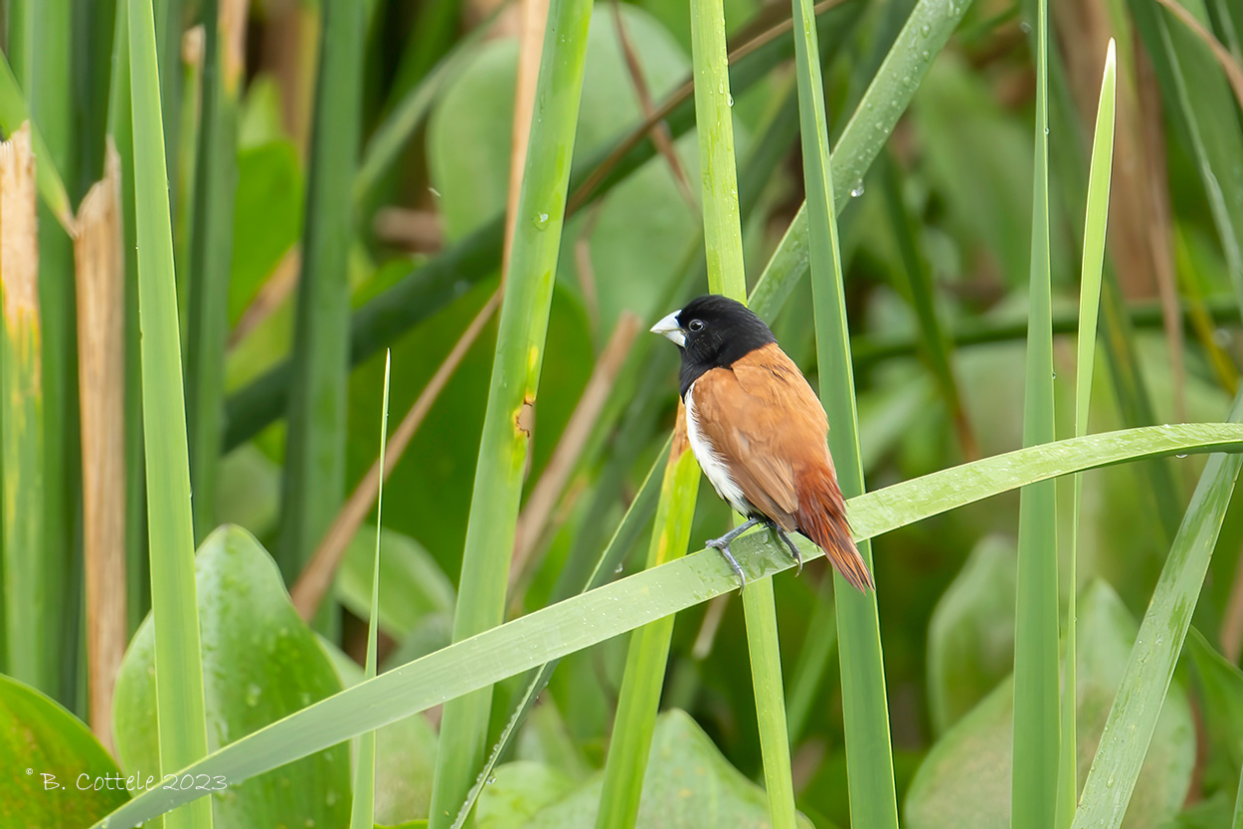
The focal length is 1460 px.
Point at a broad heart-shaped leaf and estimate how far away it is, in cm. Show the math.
Position in the image: (665, 787)
Opposite edges: (478, 799), (809, 822)
Apparent span = √((809 - 478)² + (822 - 799)²) = 332 px
Physical span ≈ 11.5 cm
Depth = focal length × physical span / apparent span = 1460 × 11.5 / 332 = 50.6 cm
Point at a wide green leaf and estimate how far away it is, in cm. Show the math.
Position in the image: (245, 689)
Opposite edges: (208, 536), (277, 823)
Apparent span = √((277 - 208)² + (823 - 536)²) = 295 px
Physical span ≈ 10.4 cm
Depth = focal length × physical span / apparent span = 1460 × 10.4 / 295 = 51.5 cm
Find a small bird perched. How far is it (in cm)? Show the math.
Position in the image: (759, 431)
Opposite edges: (691, 302), (858, 587)
Apparent span = √((858 - 691)² + (587 - 302)²) = 330 px
Physical span ≈ 10.7 cm
Depth = focal length × physical span / apparent span = 1460 × 10.7 / 330 = 47.3 cm
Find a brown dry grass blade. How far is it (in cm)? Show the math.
Position in the image: (103, 435)
Opposite edges: (108, 145), (108, 748)
Apparent span = 748 - 145 = 603 px
Physical span ≈ 22.9 cm
Depth = focal length × physical span / apparent span = 1460 × 22.9 / 603 = 55.4 cm
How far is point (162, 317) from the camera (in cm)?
37.6
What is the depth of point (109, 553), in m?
0.564
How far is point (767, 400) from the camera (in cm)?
48.1
